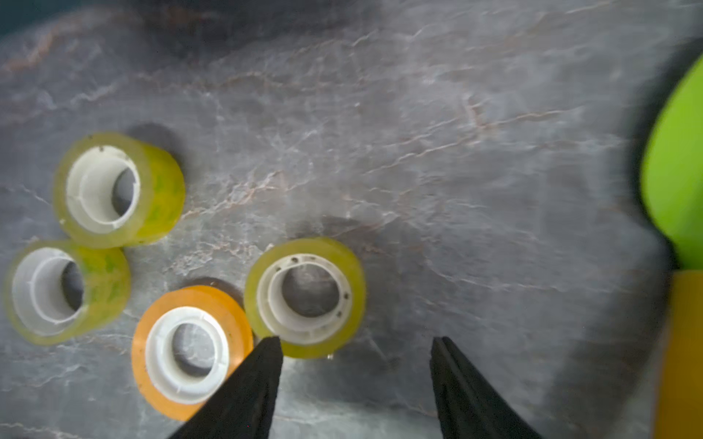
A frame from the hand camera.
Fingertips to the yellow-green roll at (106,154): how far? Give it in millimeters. Roughly 135mm.
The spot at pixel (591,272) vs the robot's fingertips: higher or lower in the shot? Higher.
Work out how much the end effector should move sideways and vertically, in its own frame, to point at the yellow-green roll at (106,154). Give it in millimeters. 111mm to the left, then 61mm up.
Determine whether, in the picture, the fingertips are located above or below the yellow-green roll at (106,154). Below.
